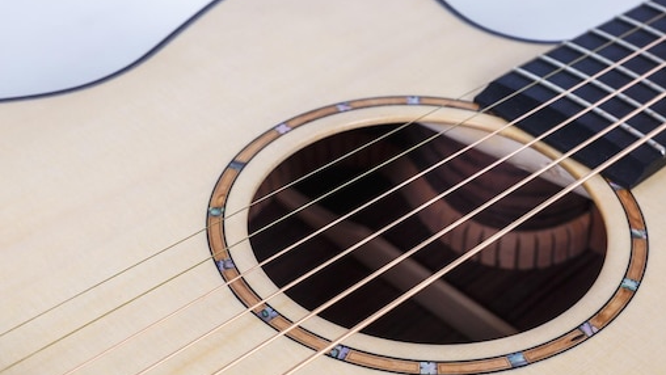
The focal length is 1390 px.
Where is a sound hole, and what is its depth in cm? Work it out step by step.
Pixel: (383, 202)
Opposite edges: (252, 207), (601, 268)
Apparent span = sqrt((601 - 252)^2 + (268 - 207)^2) = 354 px
True span: about 10.4 cm
Depth = focal length * true span / apparent span = 1390 * 10.4 / 354 = 40.8 cm
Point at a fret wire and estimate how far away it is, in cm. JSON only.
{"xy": [590, 108], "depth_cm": 38.1}
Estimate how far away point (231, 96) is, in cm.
38.7
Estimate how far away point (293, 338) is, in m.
0.320
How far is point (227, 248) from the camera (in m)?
0.340
